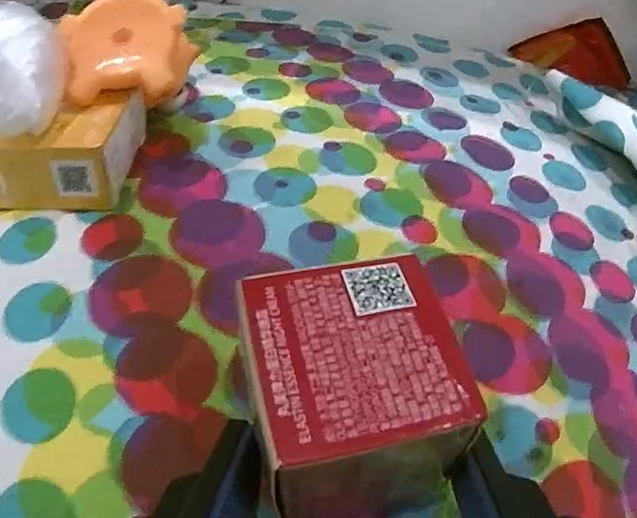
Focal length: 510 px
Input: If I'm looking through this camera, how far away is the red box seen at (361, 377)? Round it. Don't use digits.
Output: Ten centimetres
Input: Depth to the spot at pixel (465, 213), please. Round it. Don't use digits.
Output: Twenty centimetres
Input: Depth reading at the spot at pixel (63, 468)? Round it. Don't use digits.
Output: Twelve centimetres
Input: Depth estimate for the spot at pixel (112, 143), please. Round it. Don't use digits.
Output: Seventeen centimetres
